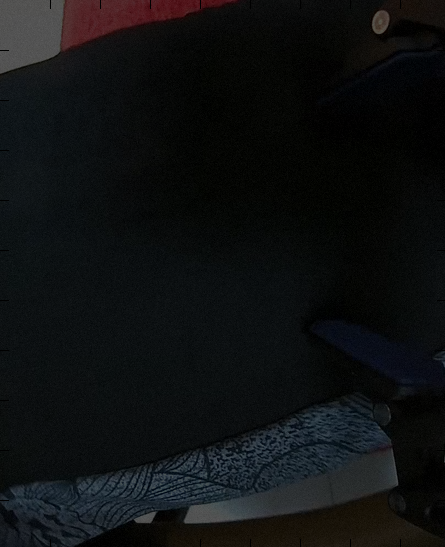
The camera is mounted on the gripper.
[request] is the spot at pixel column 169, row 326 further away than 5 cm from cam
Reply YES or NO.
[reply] YES
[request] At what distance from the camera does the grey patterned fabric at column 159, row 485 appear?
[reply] about 11.3 cm
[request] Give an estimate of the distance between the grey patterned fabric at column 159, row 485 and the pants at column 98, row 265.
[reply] about 8.8 cm
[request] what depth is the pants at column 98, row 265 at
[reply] about 11.7 cm
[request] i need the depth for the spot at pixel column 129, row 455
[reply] about 11.6 cm
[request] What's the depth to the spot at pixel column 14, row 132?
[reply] about 12.7 cm
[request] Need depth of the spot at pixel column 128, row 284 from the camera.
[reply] about 11.6 cm
